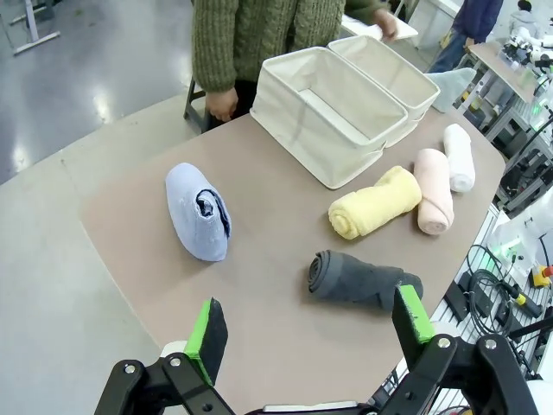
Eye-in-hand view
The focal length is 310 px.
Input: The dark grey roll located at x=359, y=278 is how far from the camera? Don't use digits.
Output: Forty-seven centimetres
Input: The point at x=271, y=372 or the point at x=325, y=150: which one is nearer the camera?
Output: The point at x=271, y=372
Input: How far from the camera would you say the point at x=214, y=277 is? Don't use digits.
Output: Fifty centimetres
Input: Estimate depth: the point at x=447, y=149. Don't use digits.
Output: Seventy-seven centimetres
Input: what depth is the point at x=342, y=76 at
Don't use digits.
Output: Seventy-one centimetres
